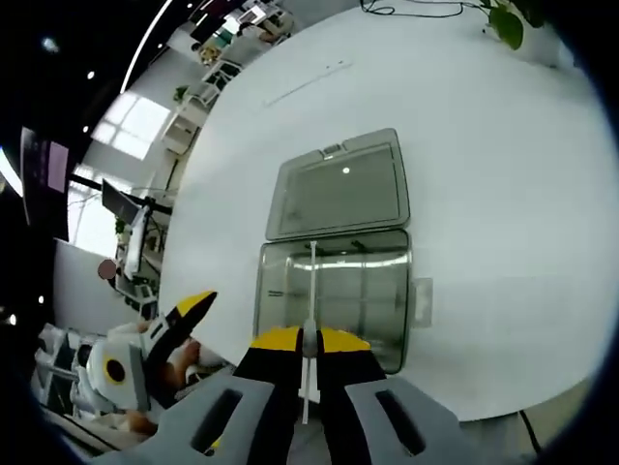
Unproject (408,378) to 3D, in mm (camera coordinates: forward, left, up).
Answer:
(147, -96, -137)

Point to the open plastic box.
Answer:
(406, 292)

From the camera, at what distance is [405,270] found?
7.09 inches

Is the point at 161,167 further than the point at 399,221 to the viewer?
Yes

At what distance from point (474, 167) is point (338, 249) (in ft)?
0.59

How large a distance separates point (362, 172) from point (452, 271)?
136 mm

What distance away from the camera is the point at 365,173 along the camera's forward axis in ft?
0.67

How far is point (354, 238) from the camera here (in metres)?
0.18

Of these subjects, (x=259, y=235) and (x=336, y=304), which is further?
(x=259, y=235)

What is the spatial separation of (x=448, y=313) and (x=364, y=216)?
0.407 feet

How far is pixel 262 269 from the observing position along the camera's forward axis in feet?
0.75

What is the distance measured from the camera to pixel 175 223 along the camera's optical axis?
0.61 metres

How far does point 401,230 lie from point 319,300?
125mm

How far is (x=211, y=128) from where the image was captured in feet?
2.24

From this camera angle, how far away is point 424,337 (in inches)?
6.02

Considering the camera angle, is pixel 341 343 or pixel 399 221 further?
pixel 399 221

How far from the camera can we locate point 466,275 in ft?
0.47

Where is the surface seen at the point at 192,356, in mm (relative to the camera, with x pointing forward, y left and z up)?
(761, 577, -584)
